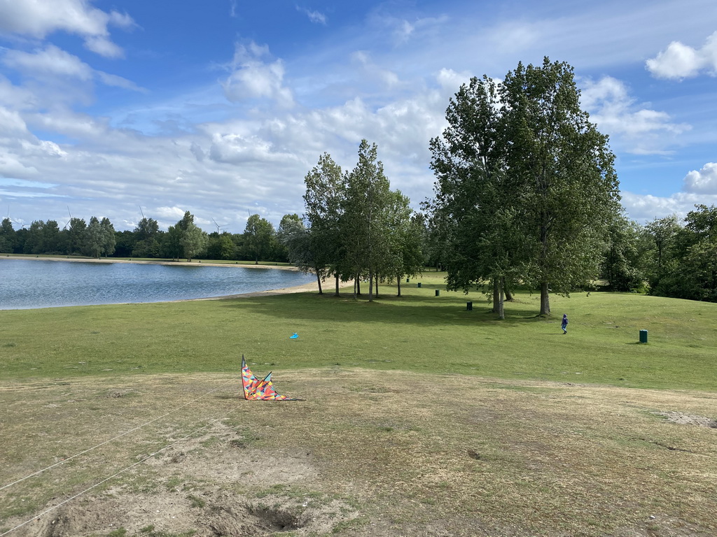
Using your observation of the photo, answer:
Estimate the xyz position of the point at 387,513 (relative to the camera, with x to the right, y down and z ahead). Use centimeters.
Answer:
(39, 331, 628)

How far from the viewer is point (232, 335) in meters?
26.8

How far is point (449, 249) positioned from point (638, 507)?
1485 inches

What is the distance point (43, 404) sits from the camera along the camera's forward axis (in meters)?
11.1

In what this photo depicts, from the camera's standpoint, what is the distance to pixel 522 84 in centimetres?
4138

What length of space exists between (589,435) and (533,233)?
111 ft

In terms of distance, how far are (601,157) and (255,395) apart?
39050 mm

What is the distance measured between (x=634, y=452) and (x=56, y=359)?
817 inches

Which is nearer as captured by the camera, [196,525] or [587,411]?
[196,525]

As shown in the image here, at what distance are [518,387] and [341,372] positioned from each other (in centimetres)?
633

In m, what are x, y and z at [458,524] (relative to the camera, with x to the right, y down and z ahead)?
(1.30, 3.34, 6.05)

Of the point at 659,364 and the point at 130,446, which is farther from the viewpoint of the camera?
the point at 659,364

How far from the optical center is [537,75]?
1575 inches

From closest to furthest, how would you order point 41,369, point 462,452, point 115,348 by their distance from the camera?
point 462,452 → point 41,369 → point 115,348

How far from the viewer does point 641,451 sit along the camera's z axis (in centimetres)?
874

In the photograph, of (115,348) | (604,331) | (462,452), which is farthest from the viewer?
(604,331)

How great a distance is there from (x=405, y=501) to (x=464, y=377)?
11882 mm

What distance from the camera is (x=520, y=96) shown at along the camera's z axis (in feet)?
132

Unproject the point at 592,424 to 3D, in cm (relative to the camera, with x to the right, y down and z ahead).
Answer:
(527, 352, 1047)

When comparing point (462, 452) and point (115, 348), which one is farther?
point (115, 348)

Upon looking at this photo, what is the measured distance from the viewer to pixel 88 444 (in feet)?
28.0

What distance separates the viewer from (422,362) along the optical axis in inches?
839

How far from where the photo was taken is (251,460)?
8.09m
